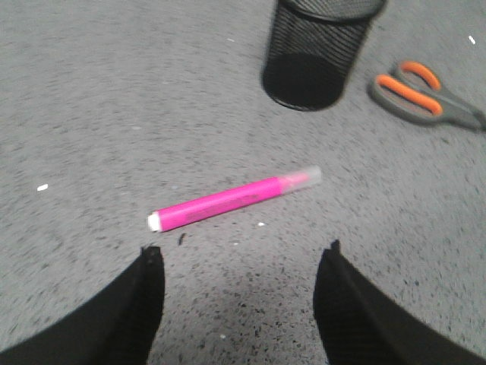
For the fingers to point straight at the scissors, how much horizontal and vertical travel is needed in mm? right 160, then up 13
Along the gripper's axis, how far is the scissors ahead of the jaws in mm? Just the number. 247
